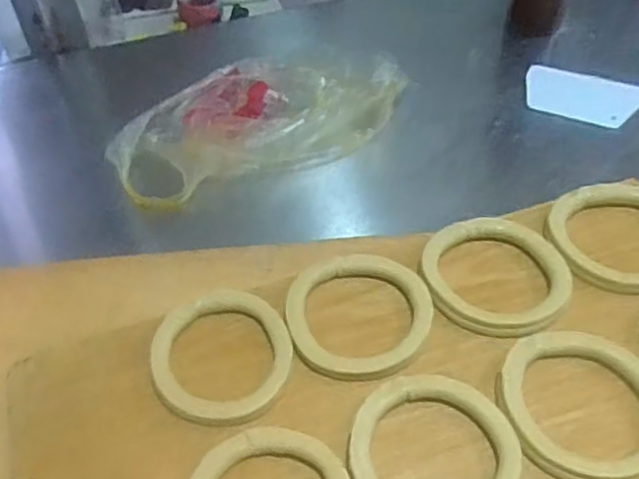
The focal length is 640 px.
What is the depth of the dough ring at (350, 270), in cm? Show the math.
Opposite edges: (284, 314), (434, 314)
True size ≈ 14.8 cm
Size in pixels = 434 - 284 = 150 px
Distance from the camera = focal length * true size / size in pixels = 640 * 14.8 / 150 = 63.1 cm
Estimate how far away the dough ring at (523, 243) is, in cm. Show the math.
Opposite edges: (422, 276), (573, 276)
True size ≈ 15.4 cm
Size in pixels = 573 - 422 = 151 px
Distance from the camera = focal length * true size / size in pixels = 640 * 15.4 / 151 = 65.3 cm
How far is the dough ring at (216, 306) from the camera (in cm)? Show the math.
Opposite edges: (149, 357), (293, 357)
True size ≈ 13.5 cm
Size in pixels = 293 - 149 = 144 px
Distance from the camera = focal length * true size / size in pixels = 640 * 13.5 / 144 = 60.0 cm
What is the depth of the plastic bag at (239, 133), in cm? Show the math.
Opposite edges: (112, 163), (406, 76)
True size ≈ 39.9 cm
Size in pixels = sqrt((406 - 112)^2 + (163 - 76)^2) = 307 px
Distance from the camera = focal length * true size / size in pixels = 640 * 39.9 / 307 = 83.2 cm
